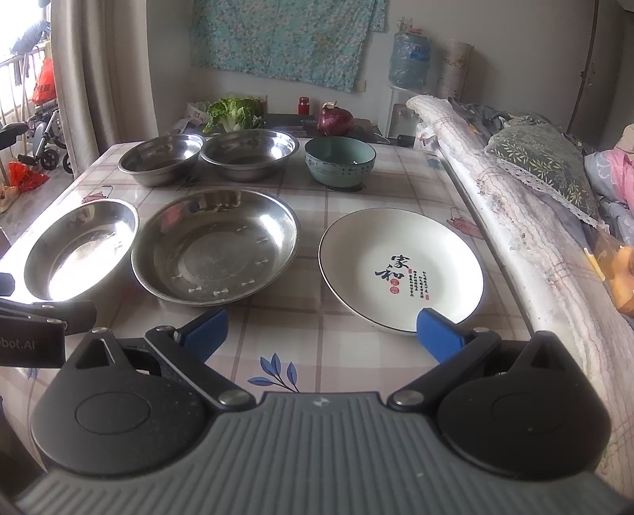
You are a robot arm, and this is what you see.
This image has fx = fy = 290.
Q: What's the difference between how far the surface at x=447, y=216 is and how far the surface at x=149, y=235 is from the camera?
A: 115 millimeters.
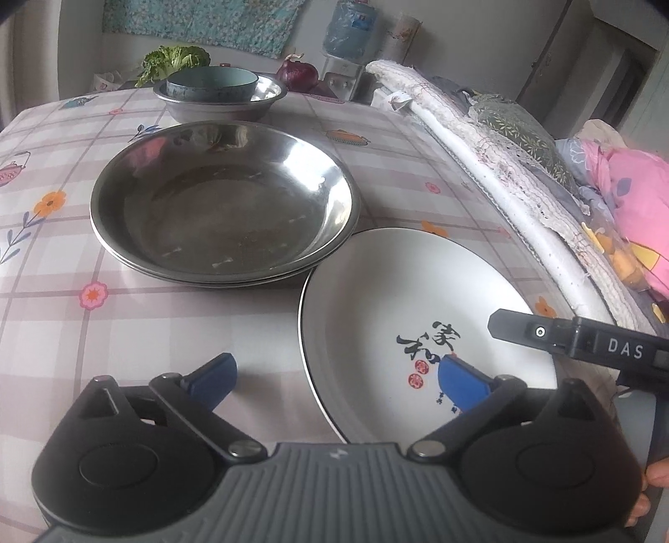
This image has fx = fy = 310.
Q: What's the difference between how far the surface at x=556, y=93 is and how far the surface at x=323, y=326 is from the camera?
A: 1756 millimeters.
